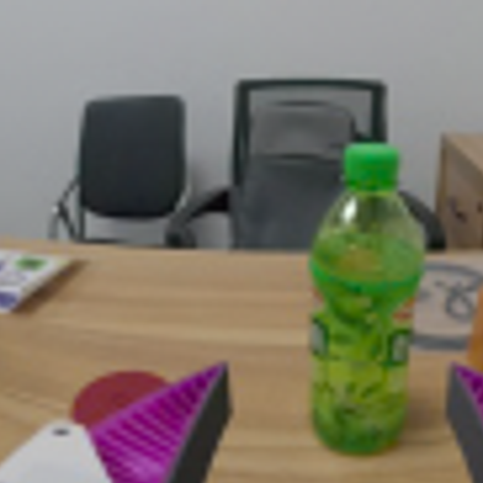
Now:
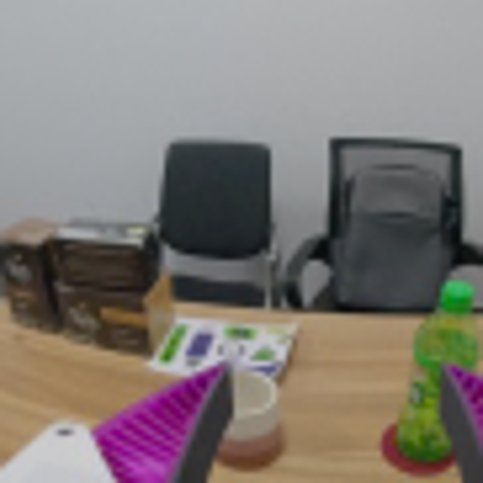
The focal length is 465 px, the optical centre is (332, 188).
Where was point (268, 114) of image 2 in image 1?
[184, 64]
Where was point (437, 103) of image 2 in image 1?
[366, 44]
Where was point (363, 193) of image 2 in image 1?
[261, 134]
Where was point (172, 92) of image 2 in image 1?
[90, 49]
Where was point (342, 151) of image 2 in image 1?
[250, 93]
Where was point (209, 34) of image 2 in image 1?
out of view
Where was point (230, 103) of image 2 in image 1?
[146, 56]
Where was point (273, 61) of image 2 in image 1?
[188, 8]
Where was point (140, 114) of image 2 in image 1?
[61, 74]
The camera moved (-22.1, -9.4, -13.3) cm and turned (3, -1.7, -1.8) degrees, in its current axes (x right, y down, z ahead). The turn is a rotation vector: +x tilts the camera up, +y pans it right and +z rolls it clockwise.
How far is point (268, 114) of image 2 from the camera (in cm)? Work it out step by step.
Same point in image 1: (184, 64)
Lens distortion: too large to triangulate
Depth ≈ 170.9 cm
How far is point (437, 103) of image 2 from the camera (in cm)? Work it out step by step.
Same point in image 1: (366, 44)
Lens distortion: too large to triangulate
Depth ≈ 171.5 cm
